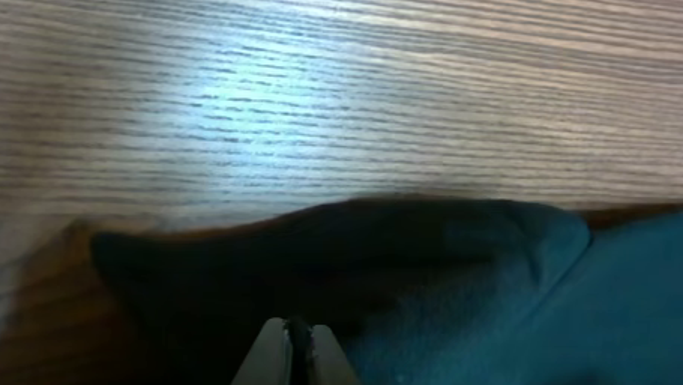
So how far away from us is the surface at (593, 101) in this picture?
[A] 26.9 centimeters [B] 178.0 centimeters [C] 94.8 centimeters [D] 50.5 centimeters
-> A
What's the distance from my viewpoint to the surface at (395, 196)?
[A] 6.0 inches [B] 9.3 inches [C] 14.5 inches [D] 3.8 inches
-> B
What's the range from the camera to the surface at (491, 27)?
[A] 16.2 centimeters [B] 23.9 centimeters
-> B
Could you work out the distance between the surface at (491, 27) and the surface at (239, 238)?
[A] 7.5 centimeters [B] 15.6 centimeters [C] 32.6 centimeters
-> B
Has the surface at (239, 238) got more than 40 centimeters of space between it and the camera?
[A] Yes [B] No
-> B
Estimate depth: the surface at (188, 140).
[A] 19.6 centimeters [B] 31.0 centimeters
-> A
